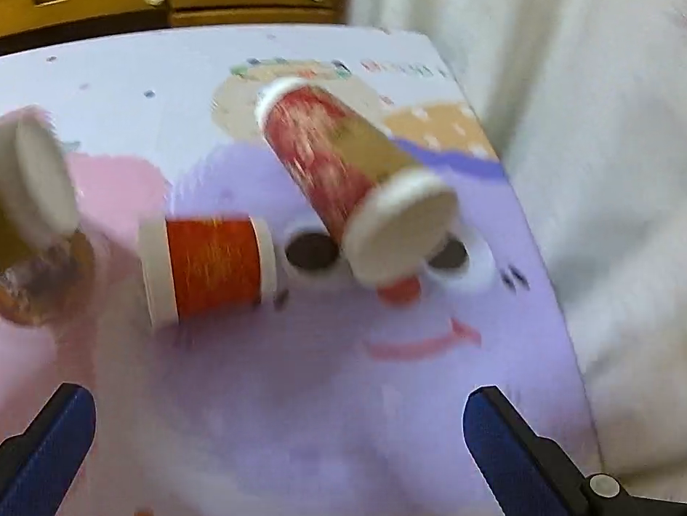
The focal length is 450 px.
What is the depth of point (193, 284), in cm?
26.9
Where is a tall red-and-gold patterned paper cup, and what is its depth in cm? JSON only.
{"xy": [383, 205], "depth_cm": 26.9}
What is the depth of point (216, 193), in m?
0.382
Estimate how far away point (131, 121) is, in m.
0.439
